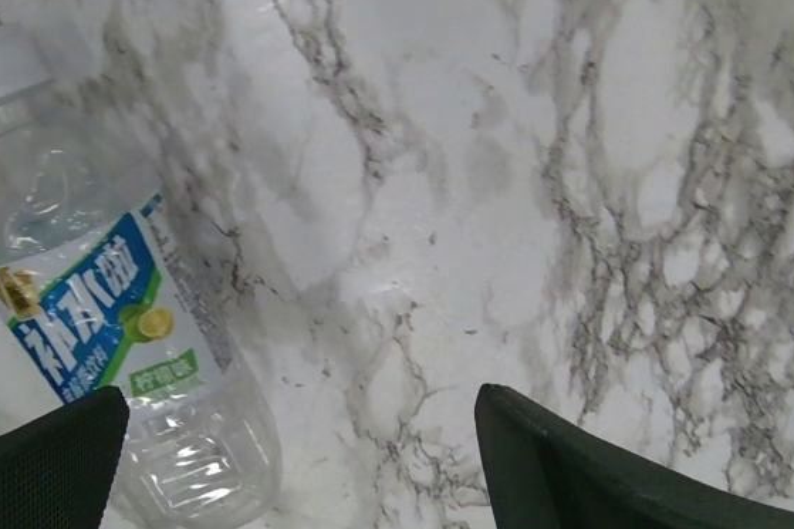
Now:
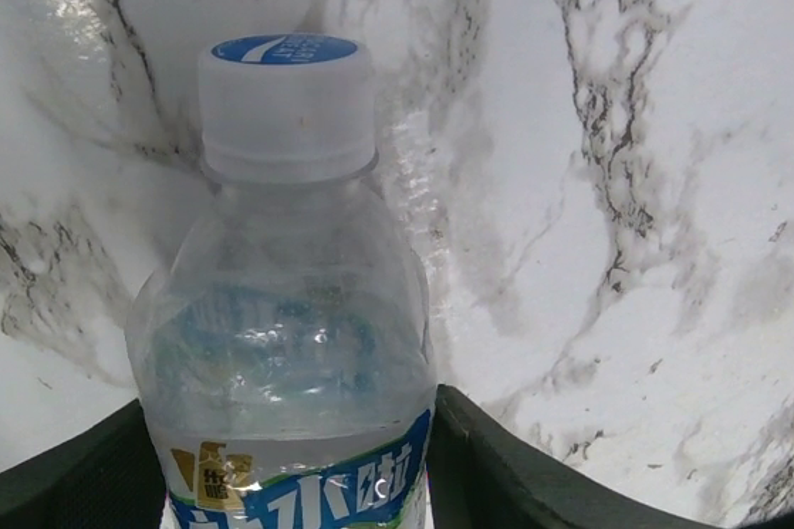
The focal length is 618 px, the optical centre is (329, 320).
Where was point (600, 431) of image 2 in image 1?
[413, 302]
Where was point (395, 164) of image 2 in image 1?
[192, 102]
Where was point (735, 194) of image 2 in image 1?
[430, 95]
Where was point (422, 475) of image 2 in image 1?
moved
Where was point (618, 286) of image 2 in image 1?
[377, 174]
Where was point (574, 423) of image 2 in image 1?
[389, 295]
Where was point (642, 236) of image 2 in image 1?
[379, 134]
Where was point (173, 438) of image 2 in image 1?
moved
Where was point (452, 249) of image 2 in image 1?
[249, 159]
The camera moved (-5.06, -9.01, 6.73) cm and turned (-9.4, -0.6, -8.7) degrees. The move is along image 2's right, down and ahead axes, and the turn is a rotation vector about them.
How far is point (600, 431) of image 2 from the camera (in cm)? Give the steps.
Same point in image 1: (413, 302)
Lens distortion: small
With the camera's turn undone = (413, 302) rotated by (9.4, 0.6, 8.7) degrees = (431, 213)
Shift in y = 213 − 431 = -218 px
Pixels from centre = 213 − 320 = -107 px
Depth = (focal length × move down − pixels from centre × move ahead) / shift = (618 × (-9.01) − (-107) × 6.73) / (-218) = (-5568.18 − (-720.11)) / (-218) = -4848.07 / (-218) = 22.2 cm
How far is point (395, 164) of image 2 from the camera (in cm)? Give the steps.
Same point in image 1: (192, 102)
Lens distortion: small
With the camera's turn undone = (192, 102) rotated by (9.4, 0.6, 8.7) degrees = (233, -39)
Shift in y = -39 − 164 = -203 px
Pixels from centre = -39 − 320 = -359 px
Depth = (focal length × move down − pixels from centre × move ahead) / shift = (618 × (-9.01) − (-359) × 6.73) / (-203) = (-5568.18 − (-2416.07)) / (-203) = -3152.11 / (-203) = 15.5 cm
